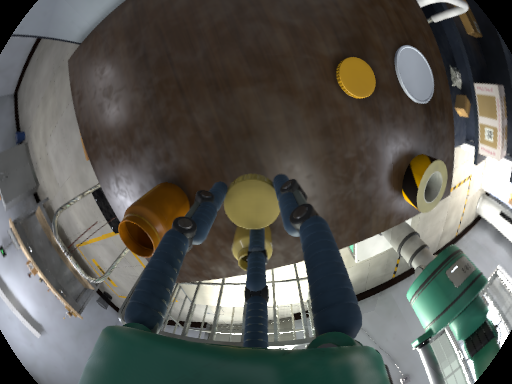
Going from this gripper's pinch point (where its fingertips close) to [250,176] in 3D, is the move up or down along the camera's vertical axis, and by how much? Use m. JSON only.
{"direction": "up", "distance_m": 0.028}

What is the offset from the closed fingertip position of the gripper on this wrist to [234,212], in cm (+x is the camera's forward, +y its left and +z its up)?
(0.4, 1.8, -0.6)

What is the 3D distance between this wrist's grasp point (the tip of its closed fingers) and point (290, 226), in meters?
0.076

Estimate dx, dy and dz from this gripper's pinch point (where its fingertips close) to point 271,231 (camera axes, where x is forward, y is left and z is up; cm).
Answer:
(22.9, -3.9, -7.7)

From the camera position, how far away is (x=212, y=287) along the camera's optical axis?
1.368m

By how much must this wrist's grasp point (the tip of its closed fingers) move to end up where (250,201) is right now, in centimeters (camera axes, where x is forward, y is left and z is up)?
(-0.1, 0.2, 0.5)

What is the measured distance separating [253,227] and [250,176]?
53 mm

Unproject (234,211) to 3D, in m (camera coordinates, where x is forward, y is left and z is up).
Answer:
(0.170, 0.021, -0.019)

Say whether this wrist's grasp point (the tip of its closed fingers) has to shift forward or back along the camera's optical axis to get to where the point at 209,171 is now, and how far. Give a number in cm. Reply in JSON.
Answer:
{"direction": "forward", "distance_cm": 17.6}

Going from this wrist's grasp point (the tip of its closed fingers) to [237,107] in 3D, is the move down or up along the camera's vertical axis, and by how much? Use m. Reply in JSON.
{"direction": "up", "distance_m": 0.168}

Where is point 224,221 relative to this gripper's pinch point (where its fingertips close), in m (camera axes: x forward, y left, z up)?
(0.222, 0.068, -0.053)

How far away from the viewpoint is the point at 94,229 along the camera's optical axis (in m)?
1.417

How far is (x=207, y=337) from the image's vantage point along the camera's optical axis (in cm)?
183.2

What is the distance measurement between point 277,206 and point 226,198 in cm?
4.9

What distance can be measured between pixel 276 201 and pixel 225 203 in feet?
0.160

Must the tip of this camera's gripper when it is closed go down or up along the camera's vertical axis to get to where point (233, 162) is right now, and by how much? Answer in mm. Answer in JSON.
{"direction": "up", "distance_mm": 71}

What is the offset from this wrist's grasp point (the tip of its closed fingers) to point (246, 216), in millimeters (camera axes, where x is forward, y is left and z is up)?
(6, 6, -10)

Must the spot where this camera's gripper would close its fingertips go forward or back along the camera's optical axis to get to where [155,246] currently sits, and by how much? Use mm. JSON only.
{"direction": "forward", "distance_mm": 76}

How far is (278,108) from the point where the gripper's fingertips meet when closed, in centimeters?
21.2

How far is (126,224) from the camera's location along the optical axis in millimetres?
267
